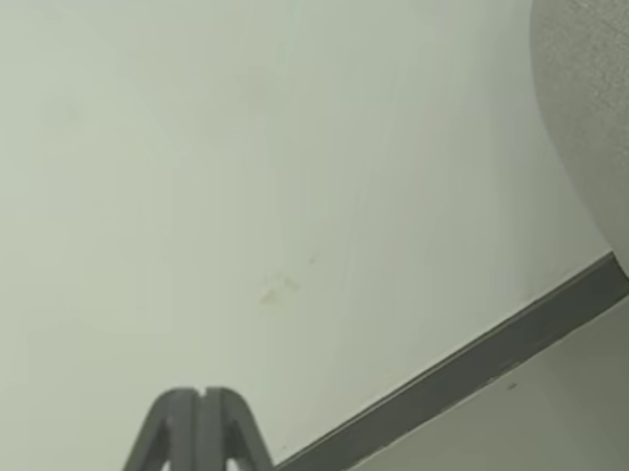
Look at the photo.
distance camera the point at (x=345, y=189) 0.614 m.
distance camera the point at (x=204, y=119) 0.574 m.
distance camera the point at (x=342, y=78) 0.573 m.
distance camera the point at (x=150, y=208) 0.601 m.
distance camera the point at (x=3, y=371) 0.654 m.
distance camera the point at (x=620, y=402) 0.633 m.
